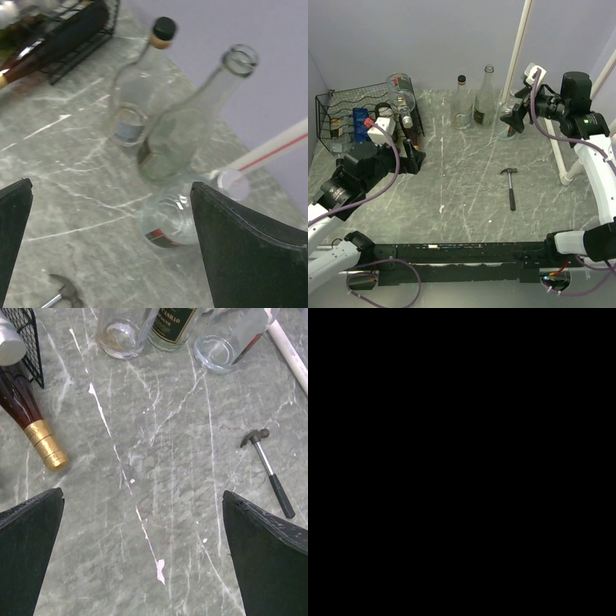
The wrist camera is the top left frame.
Tell me whether the black cap located at [164, 28] sits left of the fingers. Reply YES or NO. NO
What forward distance along the approach axis separates the fingertips from the black cap located at [164, 28]? roughly 22.8 centimetres
